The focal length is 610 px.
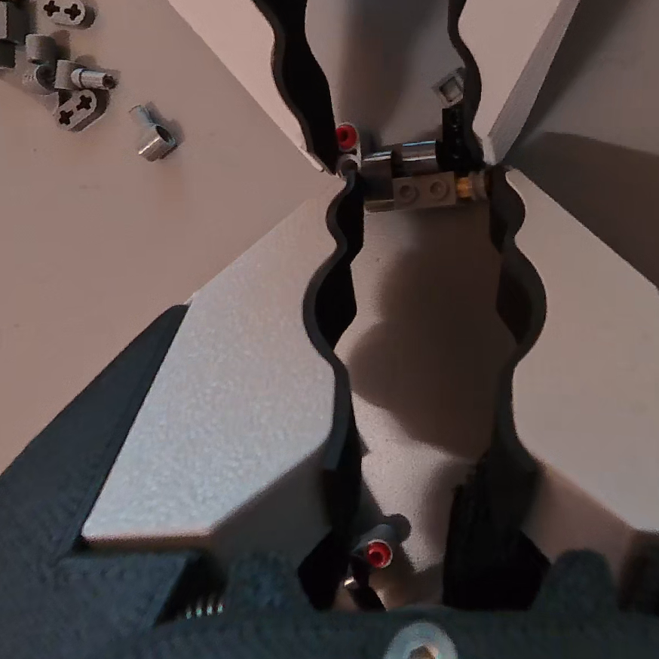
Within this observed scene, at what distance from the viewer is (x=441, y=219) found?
15.2cm

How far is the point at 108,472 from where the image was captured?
77mm

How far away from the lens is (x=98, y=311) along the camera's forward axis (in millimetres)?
195

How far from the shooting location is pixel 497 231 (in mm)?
121

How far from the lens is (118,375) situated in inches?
3.47

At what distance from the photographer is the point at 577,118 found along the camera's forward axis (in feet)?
0.44

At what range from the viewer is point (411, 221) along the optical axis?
15.5 cm

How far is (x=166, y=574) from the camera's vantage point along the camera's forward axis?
6.7 centimetres
